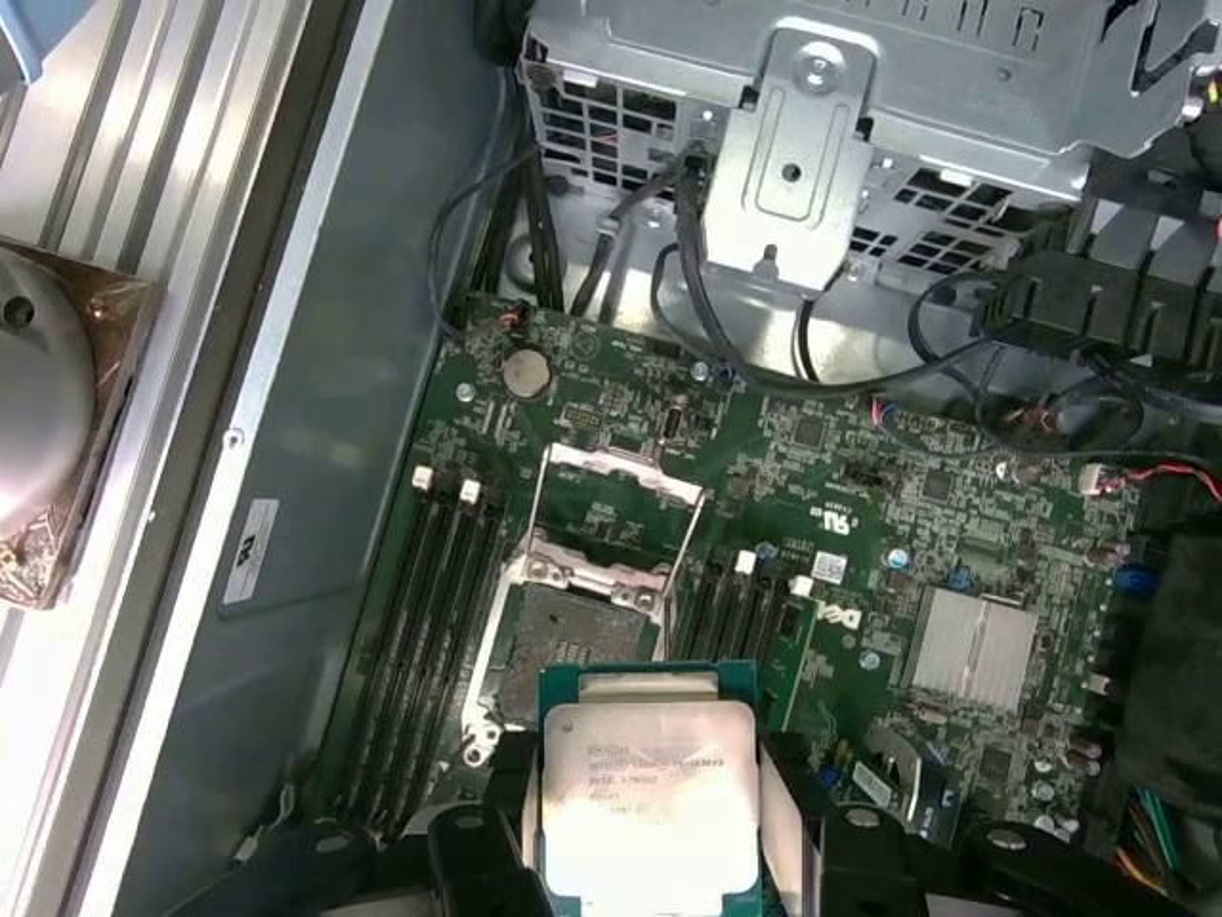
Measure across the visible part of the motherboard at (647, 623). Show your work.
True size ≈ 30.6 cm
Opposite edges: (382, 548), (1096, 750)
Size in pixels = √((1096 - 382)² + (750 - 548)²) = 742 px
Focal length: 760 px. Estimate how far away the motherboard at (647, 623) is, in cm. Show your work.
Distance = focal length · true size / size in pixels = 760 · 30.6 / 742 = 31.3 cm
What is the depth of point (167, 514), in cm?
17.4
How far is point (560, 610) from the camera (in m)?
0.316
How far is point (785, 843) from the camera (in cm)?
12.3
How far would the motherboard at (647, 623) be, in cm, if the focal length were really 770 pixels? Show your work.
Distance = focal length · true size / size in pixels = 770 · 30.6 / 742 = 31.8 cm
